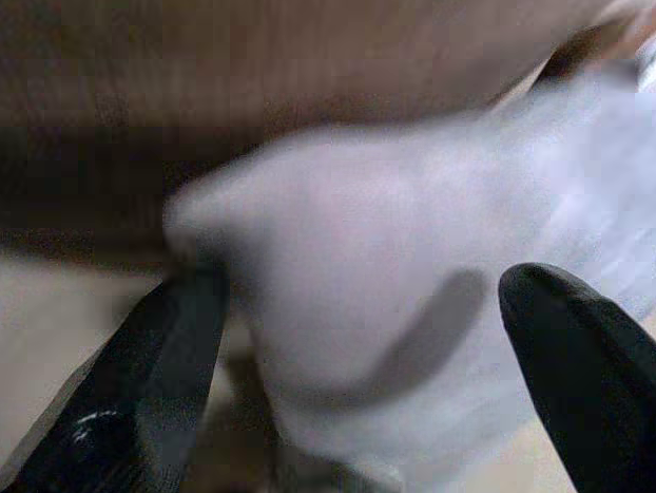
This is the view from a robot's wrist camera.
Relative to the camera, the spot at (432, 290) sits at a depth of 5 inches.
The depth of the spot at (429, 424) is 6 inches.
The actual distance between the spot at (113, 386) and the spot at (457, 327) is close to 4 inches.
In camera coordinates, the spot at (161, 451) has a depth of 3 inches.
